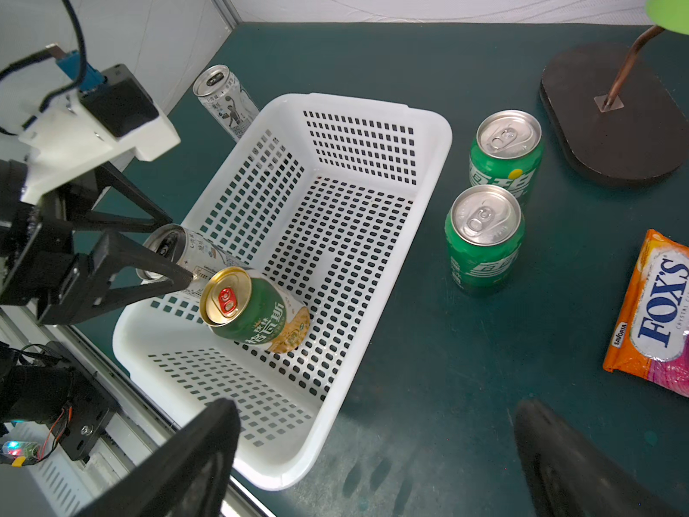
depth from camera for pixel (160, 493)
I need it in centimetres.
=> 6.8 centimetres.
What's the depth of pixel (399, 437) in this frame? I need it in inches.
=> 11.5 inches.
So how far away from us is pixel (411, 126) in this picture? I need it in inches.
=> 12.8 inches.
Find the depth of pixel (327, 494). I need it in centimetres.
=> 29.6 centimetres.
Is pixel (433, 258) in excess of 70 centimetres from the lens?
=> No.
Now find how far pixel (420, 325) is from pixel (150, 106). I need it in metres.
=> 0.304 metres.
